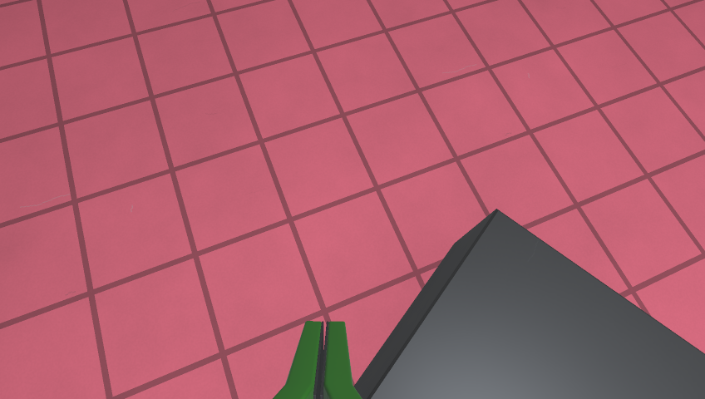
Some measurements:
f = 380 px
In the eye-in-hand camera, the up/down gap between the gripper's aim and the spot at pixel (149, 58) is nine centimetres up.
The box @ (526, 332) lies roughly six centimetres from the fingertips.
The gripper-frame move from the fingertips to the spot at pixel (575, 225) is twelve centimetres to the right, one centimetre up and eight centimetres forward.
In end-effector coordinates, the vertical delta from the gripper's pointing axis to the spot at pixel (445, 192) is two centimetres up.
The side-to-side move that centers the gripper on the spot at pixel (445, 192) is five centimetres to the right.
